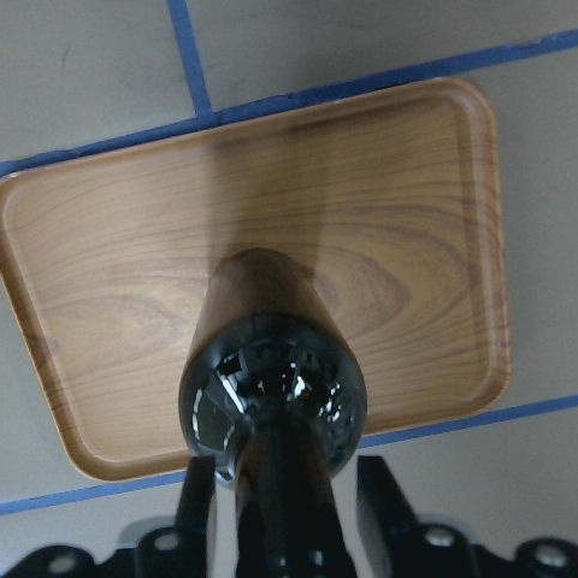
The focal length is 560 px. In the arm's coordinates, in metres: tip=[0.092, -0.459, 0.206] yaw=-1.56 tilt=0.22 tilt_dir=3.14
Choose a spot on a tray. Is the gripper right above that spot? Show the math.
Tray: at (375, 187)
Where the gripper would land: (262, 276)
Gap right in the picture ≈ 0.069 m
Gap up in the picture ≈ 0.057 m
Picture right, in the arm's axes = (cos(yaw), sin(yaw)) = (cos(-1.56), sin(-1.56)) = (0.011, -1.000)
Picture up, in the arm's axes = (-sin(yaw), cos(yaw)) = (1.000, 0.011)
Move = gap right · picture right + gap up · picture up = 0.069 · (0.011, -1.000) + 0.057 · (1.000, 0.011) = (0.058, -0.068) m
Goal = tip + move = (0.092, -0.459) + (0.058, -0.068) = (0.150, -0.527) m
Distance to move = √(0.058² + (-0.068)²) = 0.089 m
Lined up (within 0.02 m)? 0.089 ≥ 0.02, so no
